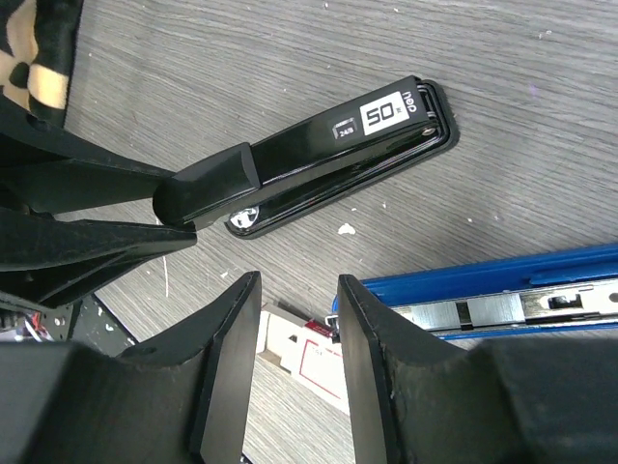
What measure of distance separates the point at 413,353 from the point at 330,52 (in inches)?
7.78

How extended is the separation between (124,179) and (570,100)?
8.13 inches

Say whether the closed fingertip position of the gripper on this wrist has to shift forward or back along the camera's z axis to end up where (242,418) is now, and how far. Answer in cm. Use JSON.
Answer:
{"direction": "back", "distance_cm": 4.1}

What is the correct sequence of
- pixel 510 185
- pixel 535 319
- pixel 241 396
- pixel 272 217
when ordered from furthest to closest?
pixel 272 217 → pixel 510 185 → pixel 535 319 → pixel 241 396

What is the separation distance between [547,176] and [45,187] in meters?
0.226

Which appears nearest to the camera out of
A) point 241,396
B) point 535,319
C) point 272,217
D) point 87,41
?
point 241,396

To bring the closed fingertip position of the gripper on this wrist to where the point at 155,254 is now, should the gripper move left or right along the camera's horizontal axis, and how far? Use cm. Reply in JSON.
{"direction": "left", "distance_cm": 7.8}

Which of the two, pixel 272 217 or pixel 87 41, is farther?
pixel 87 41

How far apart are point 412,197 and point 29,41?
393 millimetres

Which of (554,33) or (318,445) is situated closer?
(554,33)

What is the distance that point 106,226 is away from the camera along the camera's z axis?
0.163 m

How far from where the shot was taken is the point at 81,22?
0.364 meters

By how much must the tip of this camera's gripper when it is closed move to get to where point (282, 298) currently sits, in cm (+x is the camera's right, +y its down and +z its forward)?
(-1.2, 2.3, 10.3)

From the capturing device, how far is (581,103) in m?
0.157

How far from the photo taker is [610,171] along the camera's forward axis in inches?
6.06

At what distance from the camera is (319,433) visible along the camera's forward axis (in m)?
0.244

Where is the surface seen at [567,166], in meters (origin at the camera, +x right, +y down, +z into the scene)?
(0.114, -0.030, 0.162)

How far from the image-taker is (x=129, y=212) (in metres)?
0.342

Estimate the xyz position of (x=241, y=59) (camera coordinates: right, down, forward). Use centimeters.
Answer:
(-4.2, -12.0, 25.7)

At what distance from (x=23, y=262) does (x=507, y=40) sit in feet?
0.705

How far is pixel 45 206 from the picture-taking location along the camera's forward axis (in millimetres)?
188

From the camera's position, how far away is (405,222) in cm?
20.3

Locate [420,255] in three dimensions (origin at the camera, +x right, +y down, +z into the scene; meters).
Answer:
(0.061, 0.010, 0.200)

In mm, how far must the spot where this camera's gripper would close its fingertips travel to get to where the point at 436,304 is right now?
66

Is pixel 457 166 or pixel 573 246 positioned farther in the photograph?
pixel 457 166

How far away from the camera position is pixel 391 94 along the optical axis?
6.55 inches

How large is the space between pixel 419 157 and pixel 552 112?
59 mm
